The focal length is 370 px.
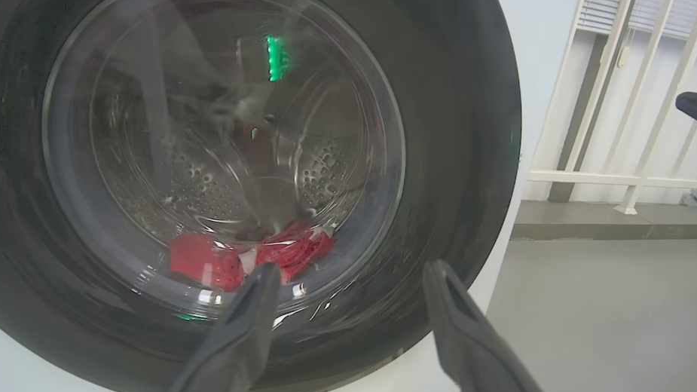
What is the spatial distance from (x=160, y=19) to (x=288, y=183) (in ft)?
0.623

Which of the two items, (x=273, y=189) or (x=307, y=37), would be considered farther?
(x=273, y=189)

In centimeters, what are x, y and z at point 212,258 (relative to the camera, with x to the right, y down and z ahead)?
(-15.2, 7.1, 41.0)

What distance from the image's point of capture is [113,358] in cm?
33.4

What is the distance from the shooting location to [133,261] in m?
0.358

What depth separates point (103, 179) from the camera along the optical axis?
362mm

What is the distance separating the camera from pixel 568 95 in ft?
4.444

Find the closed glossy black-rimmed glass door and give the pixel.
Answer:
(466, 137)

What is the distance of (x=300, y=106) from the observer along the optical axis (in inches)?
13.98

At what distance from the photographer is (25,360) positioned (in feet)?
1.152

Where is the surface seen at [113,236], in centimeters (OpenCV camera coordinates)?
(-22.6, 3.9, 35.0)

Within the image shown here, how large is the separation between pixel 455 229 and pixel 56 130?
359mm

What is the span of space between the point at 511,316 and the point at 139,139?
34.88 inches

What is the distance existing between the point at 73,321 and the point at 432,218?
1.112ft

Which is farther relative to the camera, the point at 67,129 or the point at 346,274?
the point at 346,274

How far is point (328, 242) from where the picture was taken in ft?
1.376

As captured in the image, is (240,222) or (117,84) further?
(240,222)

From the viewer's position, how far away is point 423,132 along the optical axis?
0.319m
